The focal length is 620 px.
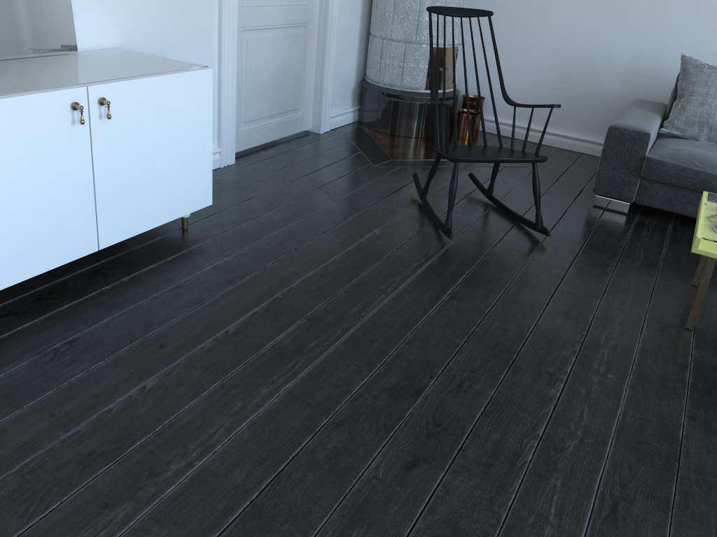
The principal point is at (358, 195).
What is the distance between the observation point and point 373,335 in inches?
83.8

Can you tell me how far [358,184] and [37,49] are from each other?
176 cm

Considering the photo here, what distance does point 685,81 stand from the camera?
3639mm

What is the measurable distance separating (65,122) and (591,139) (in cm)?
366

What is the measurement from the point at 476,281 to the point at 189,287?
115 centimetres

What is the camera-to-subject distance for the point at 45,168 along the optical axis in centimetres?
200

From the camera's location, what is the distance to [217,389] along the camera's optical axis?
1801 mm

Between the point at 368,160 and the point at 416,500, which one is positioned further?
the point at 368,160

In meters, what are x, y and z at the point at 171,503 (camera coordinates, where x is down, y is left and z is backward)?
(0.71, 0.43, -1.43)

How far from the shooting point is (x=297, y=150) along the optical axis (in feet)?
13.2

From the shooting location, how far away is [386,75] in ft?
14.7

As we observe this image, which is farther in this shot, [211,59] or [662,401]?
[211,59]

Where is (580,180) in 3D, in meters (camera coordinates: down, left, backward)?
(-0.10, -1.43, -3.98)

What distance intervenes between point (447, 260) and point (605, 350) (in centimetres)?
78

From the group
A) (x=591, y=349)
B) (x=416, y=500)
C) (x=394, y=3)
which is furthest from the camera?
(x=394, y=3)

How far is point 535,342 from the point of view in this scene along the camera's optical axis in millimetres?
2178

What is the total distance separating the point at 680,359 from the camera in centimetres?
216

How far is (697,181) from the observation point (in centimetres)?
318

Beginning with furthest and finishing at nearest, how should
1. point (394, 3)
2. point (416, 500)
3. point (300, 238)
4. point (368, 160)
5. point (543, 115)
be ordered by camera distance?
point (543, 115), point (394, 3), point (368, 160), point (300, 238), point (416, 500)

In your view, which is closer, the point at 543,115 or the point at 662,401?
the point at 662,401

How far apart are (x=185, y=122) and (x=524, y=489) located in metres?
1.79

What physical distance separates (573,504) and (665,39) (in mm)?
3513

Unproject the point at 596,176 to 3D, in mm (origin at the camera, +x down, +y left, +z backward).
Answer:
(-104, -1339, -3464)
